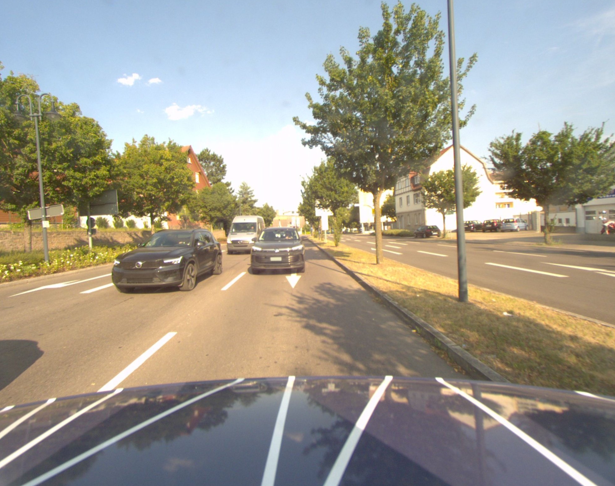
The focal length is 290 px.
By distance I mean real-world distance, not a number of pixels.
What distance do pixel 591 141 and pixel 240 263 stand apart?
19.6 meters

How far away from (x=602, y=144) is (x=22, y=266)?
27327 mm

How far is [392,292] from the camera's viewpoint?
6647mm

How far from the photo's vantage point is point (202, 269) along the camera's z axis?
8262 mm

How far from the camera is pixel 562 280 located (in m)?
8.26

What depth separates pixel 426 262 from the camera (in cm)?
1274

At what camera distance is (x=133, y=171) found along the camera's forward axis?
19.1m

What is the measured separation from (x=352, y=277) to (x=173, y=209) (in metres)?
20.0

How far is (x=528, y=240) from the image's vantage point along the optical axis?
2289cm

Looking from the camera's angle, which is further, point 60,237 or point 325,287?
point 60,237

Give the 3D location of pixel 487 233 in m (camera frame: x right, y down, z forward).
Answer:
(19.66, -1.05, 32.72)

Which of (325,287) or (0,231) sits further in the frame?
(0,231)

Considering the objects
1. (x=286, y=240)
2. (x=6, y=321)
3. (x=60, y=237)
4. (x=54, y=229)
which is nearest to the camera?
(x=6, y=321)

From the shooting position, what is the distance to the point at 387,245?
951 inches

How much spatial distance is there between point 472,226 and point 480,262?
27.6m

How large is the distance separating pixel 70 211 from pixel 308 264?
11791mm

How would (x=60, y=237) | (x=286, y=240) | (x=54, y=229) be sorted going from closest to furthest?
(x=286, y=240), (x=60, y=237), (x=54, y=229)

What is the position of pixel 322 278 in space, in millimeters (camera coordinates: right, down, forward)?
(442, 1139, 9493)

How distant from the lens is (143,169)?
64.0ft

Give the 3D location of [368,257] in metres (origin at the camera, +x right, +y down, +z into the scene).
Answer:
(2.86, 0.70, 13.87)

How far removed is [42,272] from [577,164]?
24962 millimetres

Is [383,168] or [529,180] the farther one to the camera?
[529,180]

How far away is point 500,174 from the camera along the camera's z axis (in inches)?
823
